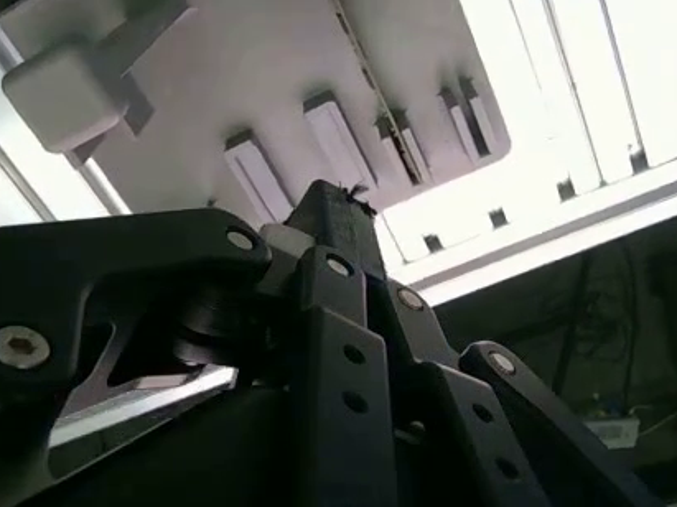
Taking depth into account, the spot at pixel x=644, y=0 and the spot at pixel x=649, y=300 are 1.213 m apart.
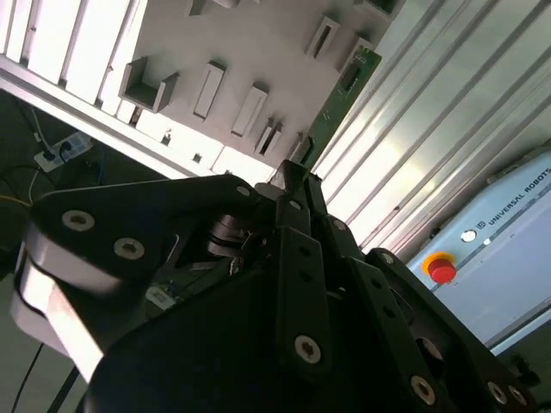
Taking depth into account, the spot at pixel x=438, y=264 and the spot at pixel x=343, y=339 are 0.363 m apart.
